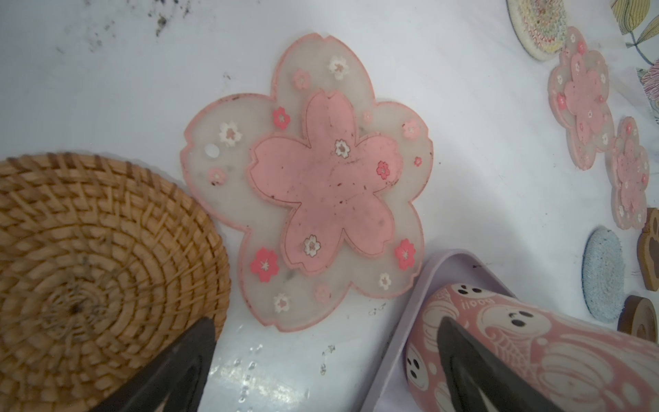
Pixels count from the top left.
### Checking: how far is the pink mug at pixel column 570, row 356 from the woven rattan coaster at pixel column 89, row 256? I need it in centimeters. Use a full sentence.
The straight-line distance between the pink mug at pixel column 570, row 356 and the woven rattan coaster at pixel column 89, row 256 is 19.5 cm.

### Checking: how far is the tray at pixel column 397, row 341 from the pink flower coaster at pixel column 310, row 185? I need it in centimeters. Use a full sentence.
The straight-line distance between the tray at pixel column 397, row 341 and the pink flower coaster at pixel column 310, row 185 is 10.5 cm.

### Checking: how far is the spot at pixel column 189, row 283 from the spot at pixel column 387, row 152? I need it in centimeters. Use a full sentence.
The straight-line distance between the spot at pixel column 189, row 283 and the spot at pixel column 387, row 152 is 13.2 cm.

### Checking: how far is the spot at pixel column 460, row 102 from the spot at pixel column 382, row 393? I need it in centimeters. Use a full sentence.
The straight-line distance between the spot at pixel column 460, row 102 and the spot at pixel column 382, row 393 is 20.3 cm.

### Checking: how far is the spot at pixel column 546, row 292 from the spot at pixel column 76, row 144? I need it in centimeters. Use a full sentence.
The straight-line distance between the spot at pixel column 546, row 292 and the spot at pixel column 76, row 144 is 37.1 cm.

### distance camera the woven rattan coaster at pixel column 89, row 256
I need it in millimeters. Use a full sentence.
The range from the camera to the woven rattan coaster at pixel column 89, row 256 is 90 mm.

